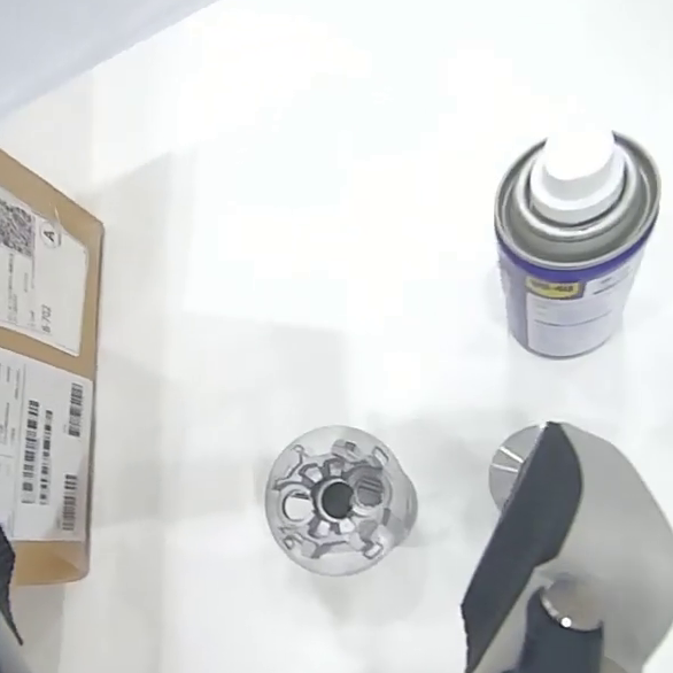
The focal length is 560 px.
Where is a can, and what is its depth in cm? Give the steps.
Position in the image: (580, 203)
Endpoints: (497, 242), (646, 242)
Size in pixels = 646 - 497 = 149 px
Real size ~ 4.0 cm
Distance from the camera = focal length * real size / size in pixels = 560 * 4.0 / 149 = 15.0 cm
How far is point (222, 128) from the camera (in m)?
0.339
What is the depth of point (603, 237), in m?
0.153
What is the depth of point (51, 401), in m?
0.326
